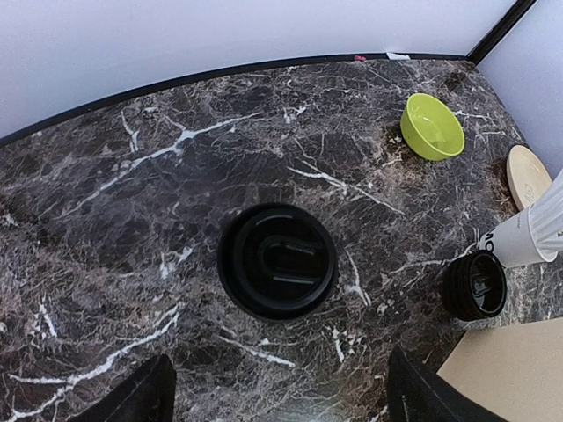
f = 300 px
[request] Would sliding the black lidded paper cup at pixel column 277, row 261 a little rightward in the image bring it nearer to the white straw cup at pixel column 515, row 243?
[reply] yes
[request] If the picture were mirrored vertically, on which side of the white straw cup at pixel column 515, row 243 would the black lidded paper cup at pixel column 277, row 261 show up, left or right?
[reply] left
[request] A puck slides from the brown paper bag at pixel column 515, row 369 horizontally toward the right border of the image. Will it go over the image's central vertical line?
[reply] no
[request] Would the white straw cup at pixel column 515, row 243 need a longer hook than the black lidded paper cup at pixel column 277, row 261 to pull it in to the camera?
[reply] yes
